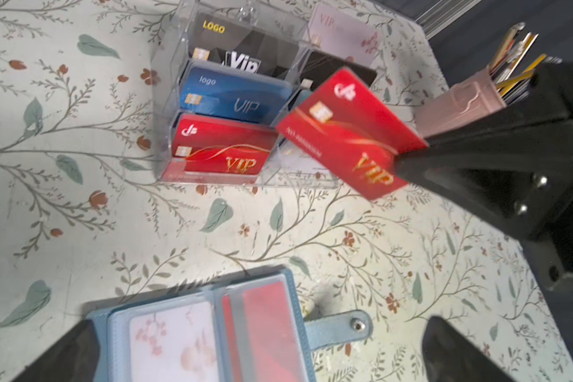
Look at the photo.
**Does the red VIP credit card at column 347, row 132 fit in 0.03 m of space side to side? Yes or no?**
No.

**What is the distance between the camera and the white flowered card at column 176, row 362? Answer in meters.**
0.202 m.

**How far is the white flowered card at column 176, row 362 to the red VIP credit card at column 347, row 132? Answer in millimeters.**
166 mm.

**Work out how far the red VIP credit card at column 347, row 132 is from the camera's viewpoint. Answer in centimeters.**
18.1 cm.

